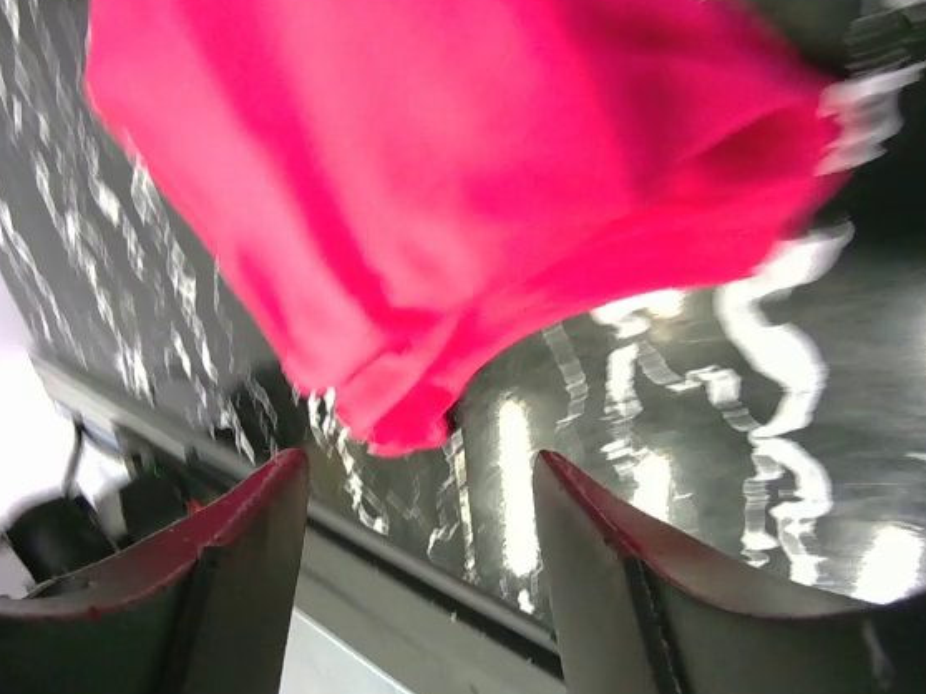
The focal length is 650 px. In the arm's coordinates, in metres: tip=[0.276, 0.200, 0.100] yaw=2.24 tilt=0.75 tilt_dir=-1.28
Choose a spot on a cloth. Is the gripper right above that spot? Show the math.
Cloth: at (425, 166)
Spot straight below the gripper: (611, 312)
Offset right in the picture ≈ -0.047 m
Offset up in the picture ≈ 0.045 m
Picture right, in the arm's axes = (cos(yaw), sin(yaw)) = (cos(2.24), sin(2.24)) = (-0.620, 0.784)
Picture up, in the arm's axes = (-sin(yaw), cos(yaw)) = (-0.784, -0.620)
Move = offset right × picture right + offset up × picture up = -0.047 × (-0.620, 0.784) + 0.045 × (-0.784, -0.620) = (-0.006, -0.065) m
Target = tip + move = (0.276, 0.200) + (-0.006, -0.065) = (0.270, 0.135) m
Length of the move = √((-0.006)² + (-0.065)²) = 0.065 m
Lined up (within 0.02 m)? 0.065 ≥ 0.02, so no
